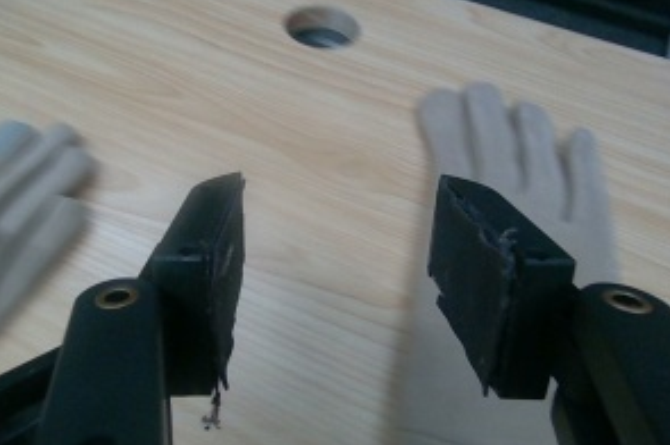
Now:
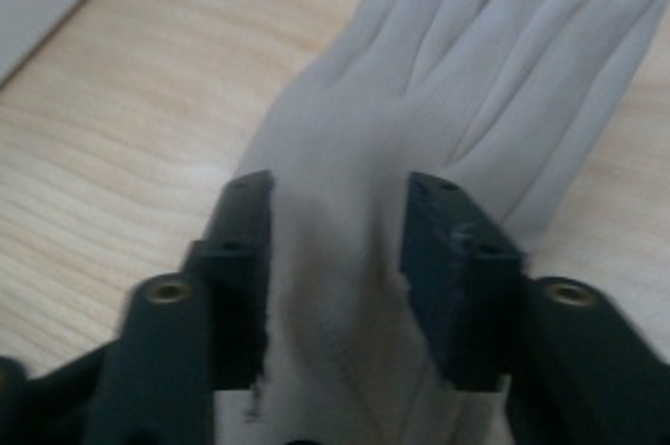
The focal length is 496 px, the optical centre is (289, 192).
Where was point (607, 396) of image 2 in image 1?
on the gripper
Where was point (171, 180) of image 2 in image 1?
out of view
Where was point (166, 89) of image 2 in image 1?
out of view
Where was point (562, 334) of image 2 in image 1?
on the gripper
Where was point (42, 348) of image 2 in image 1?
out of view
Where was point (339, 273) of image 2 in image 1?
out of view
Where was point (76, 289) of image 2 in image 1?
out of view
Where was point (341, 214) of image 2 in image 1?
out of view
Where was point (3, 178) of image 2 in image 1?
out of view
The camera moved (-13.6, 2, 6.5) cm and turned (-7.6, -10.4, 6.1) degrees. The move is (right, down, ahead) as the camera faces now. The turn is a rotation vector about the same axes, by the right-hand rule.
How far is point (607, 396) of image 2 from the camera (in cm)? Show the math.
In image 1: it moves with the camera, so can't triangulate
Estimated depth ~ 5.0 cm
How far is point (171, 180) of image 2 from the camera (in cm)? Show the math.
In image 1: out of view, so can't triangulate
Estimated depth ~ 17.4 cm
